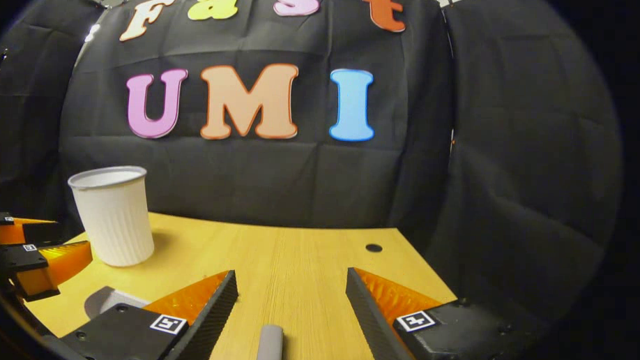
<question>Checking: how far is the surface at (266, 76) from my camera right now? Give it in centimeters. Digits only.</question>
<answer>66.6</answer>
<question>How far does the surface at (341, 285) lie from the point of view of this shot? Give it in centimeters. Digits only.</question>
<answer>51.0</answer>
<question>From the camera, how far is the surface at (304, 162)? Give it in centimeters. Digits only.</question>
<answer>76.4</answer>
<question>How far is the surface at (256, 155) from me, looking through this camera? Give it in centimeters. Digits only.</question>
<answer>73.2</answer>
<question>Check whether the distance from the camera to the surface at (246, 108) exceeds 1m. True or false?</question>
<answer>false</answer>
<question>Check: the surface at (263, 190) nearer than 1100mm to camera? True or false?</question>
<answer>true</answer>
